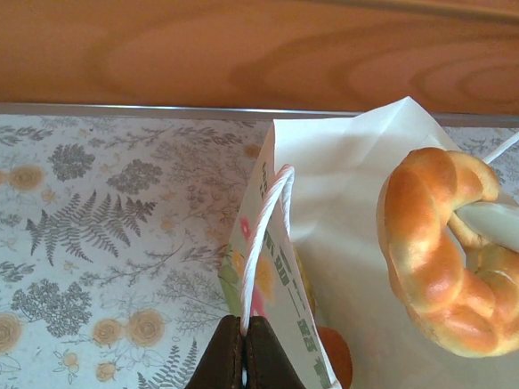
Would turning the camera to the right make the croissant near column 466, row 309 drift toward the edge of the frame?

no

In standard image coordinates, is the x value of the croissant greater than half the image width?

yes

